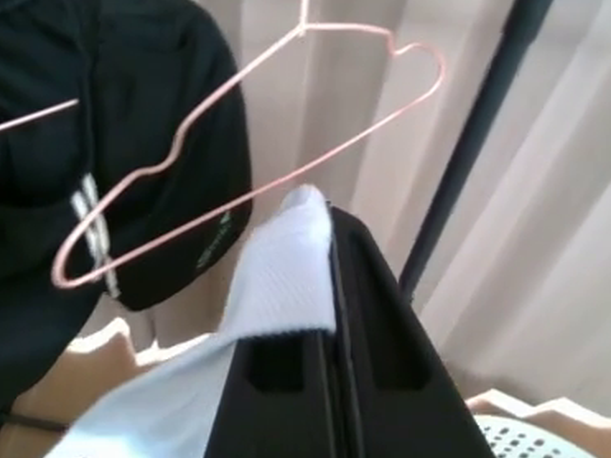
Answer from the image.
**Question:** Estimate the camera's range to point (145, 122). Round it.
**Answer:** 55 cm.

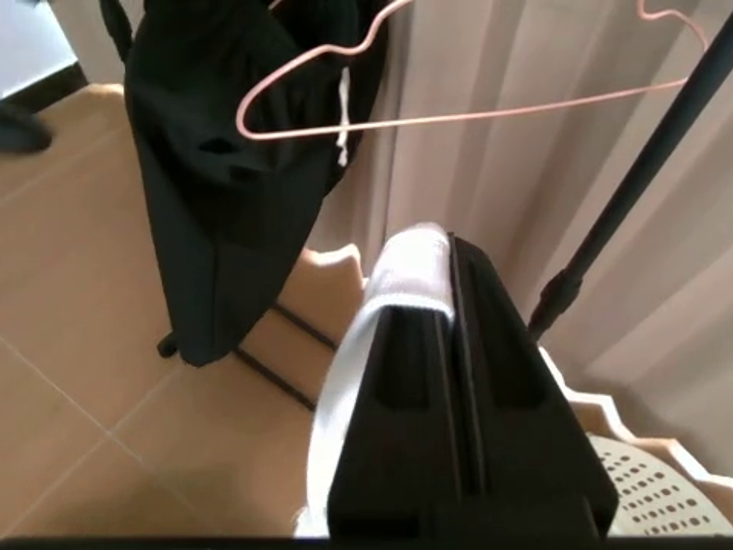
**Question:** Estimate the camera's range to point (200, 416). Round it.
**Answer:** 128 cm.

